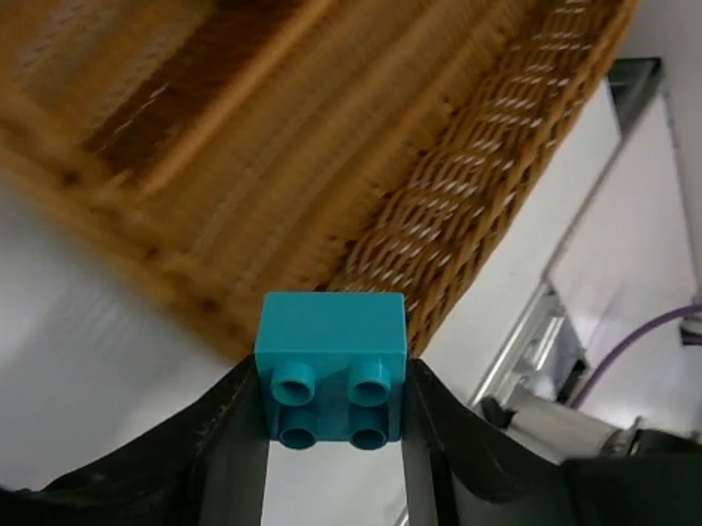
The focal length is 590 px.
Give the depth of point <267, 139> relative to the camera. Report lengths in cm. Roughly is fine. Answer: ~23 cm
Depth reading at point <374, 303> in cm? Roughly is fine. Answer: ~13 cm
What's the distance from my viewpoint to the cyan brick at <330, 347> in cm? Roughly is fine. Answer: ~12 cm
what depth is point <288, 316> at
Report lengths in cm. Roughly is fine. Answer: ~13 cm
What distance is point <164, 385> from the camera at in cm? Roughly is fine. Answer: ~23 cm
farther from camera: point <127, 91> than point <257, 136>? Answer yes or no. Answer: no
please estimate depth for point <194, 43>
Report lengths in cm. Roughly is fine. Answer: ~20 cm
